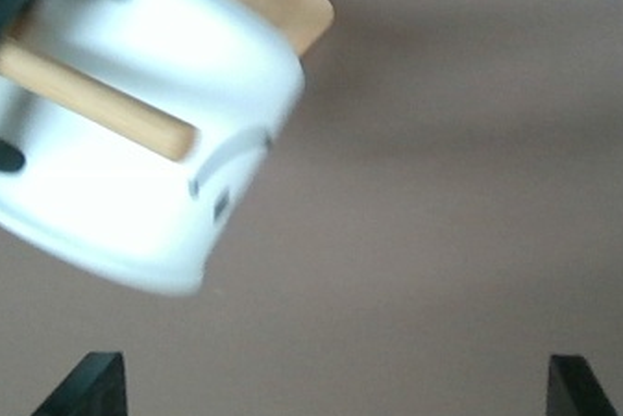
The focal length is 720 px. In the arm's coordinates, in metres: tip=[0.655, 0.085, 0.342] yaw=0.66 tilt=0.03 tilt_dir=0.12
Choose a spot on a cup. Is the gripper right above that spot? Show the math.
Cup: pixel (137, 189)
Spot straight below the gripper: (355, 159)
Offset right in the picture ≈ -0.059 m
Offset up in the picture ≈ 0.040 m, after correcting for the viewing angle (in raw pixels, the point is below the landing spot)
Picture right, in the arm's axes = (cos(yaw), sin(yaw)) = (cos(0.66), sin(0.66)) = (0.790, 0.613)
Picture up, in the arm's axes = (-sin(yaw), cos(yaw)) = (-0.613, 0.790)
Move = offset right * picture right + offset up * picture up = -0.059 * (0.790, 0.613) + 0.040 * (-0.613, 0.790) = (-0.071, -0.005) m
New position = tip + move = (0.655, 0.085) + (-0.071, -0.005) = (0.584, 0.080) m
Length of the move = sqrt((-0.071)^2 + (-0.005)^2) = 0.071 m
Lined up (within 0.02 m)? 0.071 >= 0.02, so no
